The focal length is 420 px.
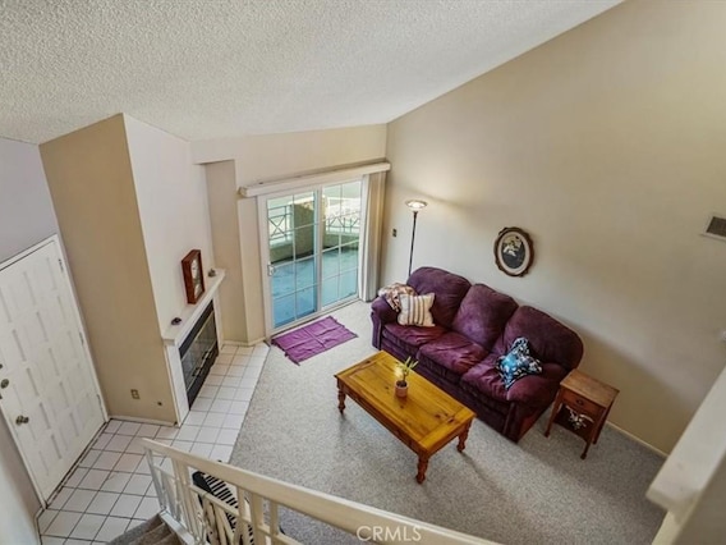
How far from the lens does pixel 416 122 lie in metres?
4.95

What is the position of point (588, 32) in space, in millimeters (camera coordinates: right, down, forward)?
(1799, -1918, 3465)

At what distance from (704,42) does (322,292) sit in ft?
13.9

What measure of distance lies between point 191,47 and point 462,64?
2.42 metres

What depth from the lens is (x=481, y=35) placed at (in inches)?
117

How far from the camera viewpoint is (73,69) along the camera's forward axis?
184 centimetres

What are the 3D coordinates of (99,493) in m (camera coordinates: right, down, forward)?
(-1.98, 1.65, 3.08)

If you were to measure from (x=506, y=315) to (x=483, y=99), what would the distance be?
2182 millimetres

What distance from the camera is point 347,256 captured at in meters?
5.68

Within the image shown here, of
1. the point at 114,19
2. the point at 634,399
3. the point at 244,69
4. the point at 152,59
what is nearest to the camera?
the point at 114,19

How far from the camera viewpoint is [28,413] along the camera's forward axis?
2786 mm

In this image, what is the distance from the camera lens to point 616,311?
150 inches

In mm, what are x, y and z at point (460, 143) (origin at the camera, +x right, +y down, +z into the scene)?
(1043, -1381, 4593)

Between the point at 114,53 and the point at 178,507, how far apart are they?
2338 mm

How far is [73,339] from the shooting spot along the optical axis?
3.25 meters

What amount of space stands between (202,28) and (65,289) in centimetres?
238

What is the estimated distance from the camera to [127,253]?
3.11 m

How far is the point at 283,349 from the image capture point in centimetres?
485

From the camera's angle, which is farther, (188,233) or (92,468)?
(188,233)

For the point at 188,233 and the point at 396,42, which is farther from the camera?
the point at 188,233

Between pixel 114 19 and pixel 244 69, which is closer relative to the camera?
pixel 114 19

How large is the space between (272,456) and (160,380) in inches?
45.5

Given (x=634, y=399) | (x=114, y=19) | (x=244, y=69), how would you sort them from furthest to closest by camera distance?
(x=634, y=399) > (x=244, y=69) > (x=114, y=19)
